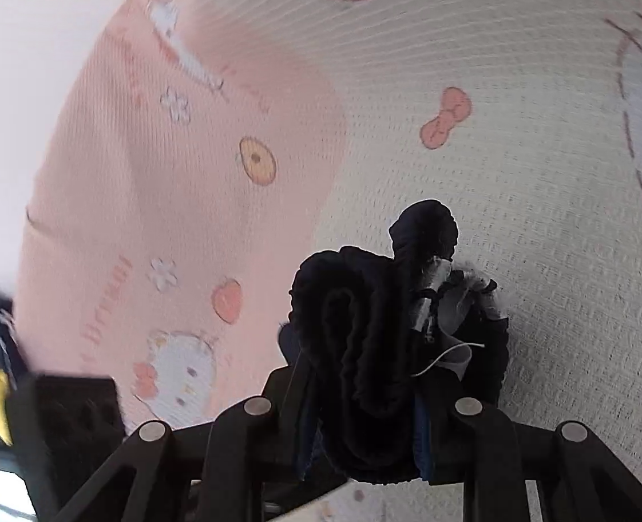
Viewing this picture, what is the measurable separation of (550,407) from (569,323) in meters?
0.044

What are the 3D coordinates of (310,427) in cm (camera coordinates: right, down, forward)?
(-0.4, 4.2, 8.3)

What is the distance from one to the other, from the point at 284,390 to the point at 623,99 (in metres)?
0.205

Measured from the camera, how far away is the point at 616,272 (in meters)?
0.129

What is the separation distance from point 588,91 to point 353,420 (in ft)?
0.642

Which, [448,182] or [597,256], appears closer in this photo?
[597,256]

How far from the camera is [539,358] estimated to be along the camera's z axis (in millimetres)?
156

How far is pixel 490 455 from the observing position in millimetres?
58

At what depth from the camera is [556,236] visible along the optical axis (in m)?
0.162

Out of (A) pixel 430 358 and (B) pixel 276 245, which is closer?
(A) pixel 430 358

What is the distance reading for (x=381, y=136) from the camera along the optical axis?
1.005 ft

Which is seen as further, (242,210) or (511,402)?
(242,210)

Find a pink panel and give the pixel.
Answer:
[183,170]

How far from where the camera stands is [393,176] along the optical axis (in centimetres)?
28.9

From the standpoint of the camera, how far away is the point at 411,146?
273 mm

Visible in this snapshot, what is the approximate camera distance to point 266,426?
77 mm

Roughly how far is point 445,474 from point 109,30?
0.561 metres

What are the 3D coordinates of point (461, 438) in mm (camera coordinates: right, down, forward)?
(30, 40, 69)

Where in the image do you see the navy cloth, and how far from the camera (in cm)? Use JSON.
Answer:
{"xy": [383, 336], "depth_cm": 9.4}

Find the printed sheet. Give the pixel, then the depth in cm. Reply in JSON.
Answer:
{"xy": [538, 250], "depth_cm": 17.0}
